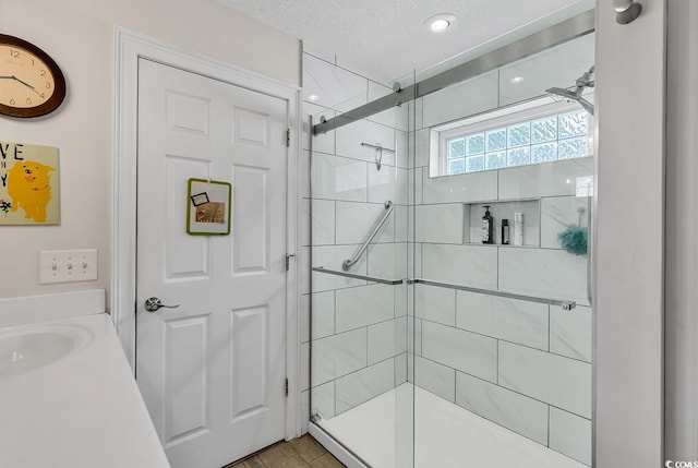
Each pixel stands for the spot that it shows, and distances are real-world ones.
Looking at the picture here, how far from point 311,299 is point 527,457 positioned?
1.43m

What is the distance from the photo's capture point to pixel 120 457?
1.46 ft

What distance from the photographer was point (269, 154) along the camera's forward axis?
1.80 m

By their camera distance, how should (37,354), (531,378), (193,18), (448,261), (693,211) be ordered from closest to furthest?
(693,211)
(37,354)
(193,18)
(531,378)
(448,261)

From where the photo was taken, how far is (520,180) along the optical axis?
1.90 metres

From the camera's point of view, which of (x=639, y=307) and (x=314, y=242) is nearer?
(x=639, y=307)

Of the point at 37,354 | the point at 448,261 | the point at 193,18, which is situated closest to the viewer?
the point at 37,354

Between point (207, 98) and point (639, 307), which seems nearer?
point (639, 307)

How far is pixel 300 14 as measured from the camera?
5.56ft

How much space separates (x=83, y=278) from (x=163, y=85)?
88 cm

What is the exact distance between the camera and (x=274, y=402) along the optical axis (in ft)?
6.02

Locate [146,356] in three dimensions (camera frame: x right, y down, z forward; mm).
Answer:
(-894, 540, 1456)

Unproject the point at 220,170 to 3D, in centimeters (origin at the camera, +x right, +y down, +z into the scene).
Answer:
(-63, -31, 163)

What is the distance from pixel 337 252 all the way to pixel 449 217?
81 cm

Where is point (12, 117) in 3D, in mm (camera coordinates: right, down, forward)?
(-1181, -410, 1156)

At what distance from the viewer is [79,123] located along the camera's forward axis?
4.21ft

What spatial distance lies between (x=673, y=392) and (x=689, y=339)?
0.27 ft

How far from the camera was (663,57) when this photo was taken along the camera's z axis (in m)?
0.49

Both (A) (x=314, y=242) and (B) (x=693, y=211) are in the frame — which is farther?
(A) (x=314, y=242)

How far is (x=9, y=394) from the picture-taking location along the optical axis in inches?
24.5

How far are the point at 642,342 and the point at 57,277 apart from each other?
67.6 inches

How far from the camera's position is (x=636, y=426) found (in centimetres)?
51

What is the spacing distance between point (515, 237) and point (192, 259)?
1772 millimetres
